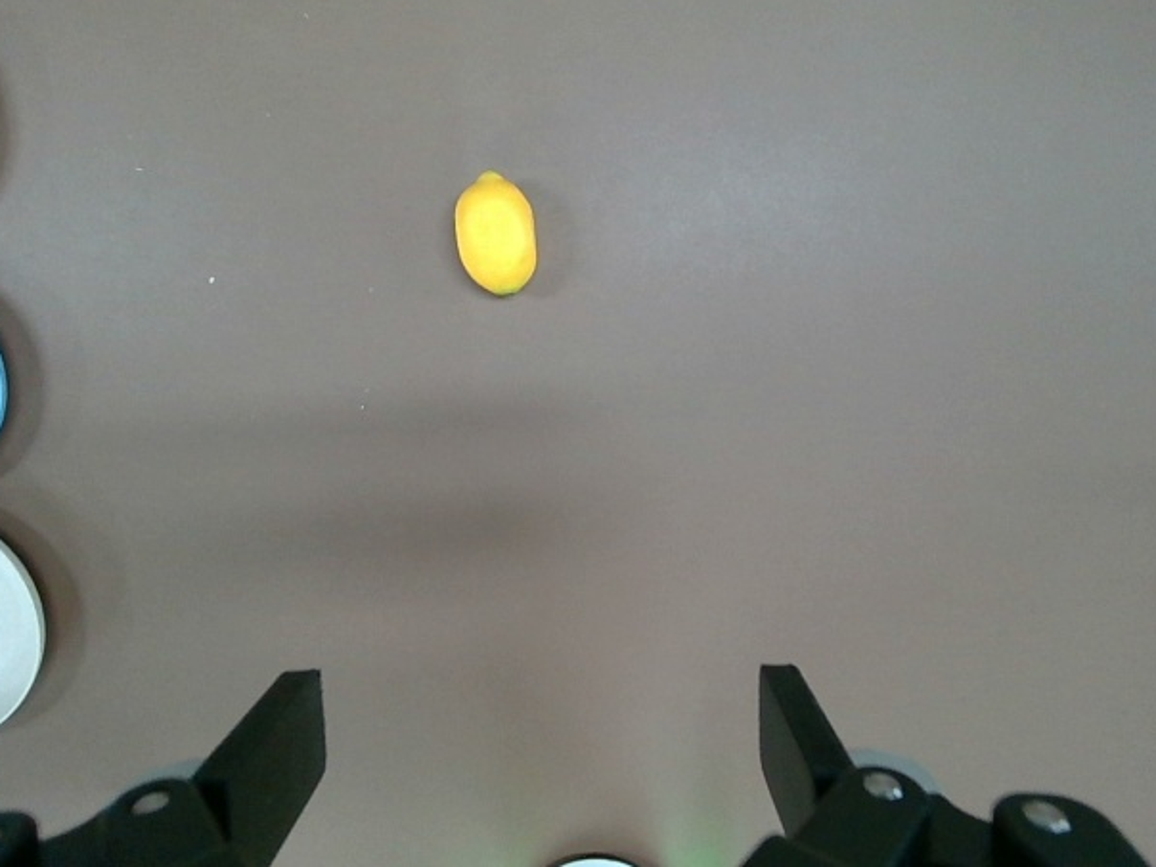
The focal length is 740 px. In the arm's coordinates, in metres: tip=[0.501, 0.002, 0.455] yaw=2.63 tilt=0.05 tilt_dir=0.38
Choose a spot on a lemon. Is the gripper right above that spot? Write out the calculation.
Lemon: pixel (494, 217)
Going straight down, the gripper lands at: (587, 398)
Error right in the image: about -0.066 m
Error up in the image: about 0.143 m
Image right, in the arm's axes = (cos(yaw), sin(yaw)) = (cos(2.63), sin(2.63)) = (-0.872, 0.490)
Image up, in the arm's axes = (-sin(yaw), cos(yaw)) = (-0.490, -0.872)
Move = error right * image right + error up * image up = -0.066 * (-0.872, 0.490) + 0.143 * (-0.490, -0.872) = (-0.013, -0.157) m
Goal = tip + move = (0.501, 0.002) + (-0.013, -0.157) = (0.488, -0.155) m
Length of the move = sqrt((-0.013)^2 + (-0.157)^2) = 0.158 m
Lined up (within 0.02 m)? 0.158 >= 0.02, so no
